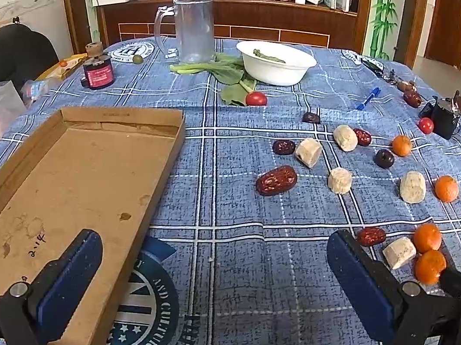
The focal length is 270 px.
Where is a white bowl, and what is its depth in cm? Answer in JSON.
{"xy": [287, 73], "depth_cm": 43.5}
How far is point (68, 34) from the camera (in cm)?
138.9
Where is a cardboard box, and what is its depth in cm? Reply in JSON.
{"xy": [94, 169], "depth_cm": 30.1}
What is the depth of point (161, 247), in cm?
22.6
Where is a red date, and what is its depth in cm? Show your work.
Pixel: (282, 178)
Endpoints: (256, 189), (296, 173)
Span in the image = √((296 - 256)² + (189 - 173)²) = 43 px
True span ≈ 4.5 cm
Depth = focal length · true span / span in the image = 270 · 4.5 / 43 = 28.3 cm
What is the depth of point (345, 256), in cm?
8.8
